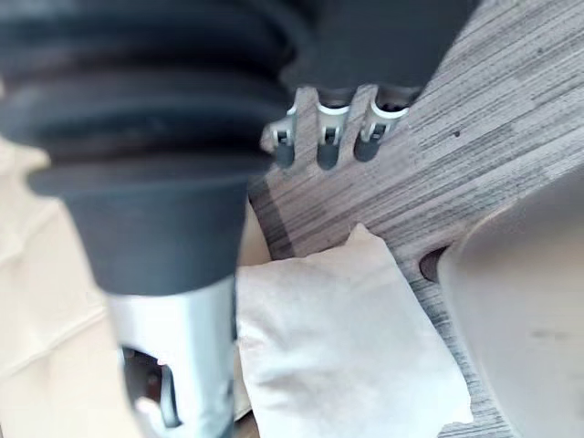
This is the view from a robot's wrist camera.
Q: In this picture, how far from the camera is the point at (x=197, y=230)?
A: Around 2.6 inches
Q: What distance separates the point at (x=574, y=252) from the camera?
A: Around 4.7 inches
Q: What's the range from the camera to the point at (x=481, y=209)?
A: Around 19.3 inches
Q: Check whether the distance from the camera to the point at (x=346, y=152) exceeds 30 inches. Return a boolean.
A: False
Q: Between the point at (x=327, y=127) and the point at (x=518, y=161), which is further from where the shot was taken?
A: The point at (x=518, y=161)
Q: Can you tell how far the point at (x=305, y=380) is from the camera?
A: Around 13.0 inches
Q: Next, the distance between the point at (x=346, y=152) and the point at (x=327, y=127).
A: Around 19.0 inches
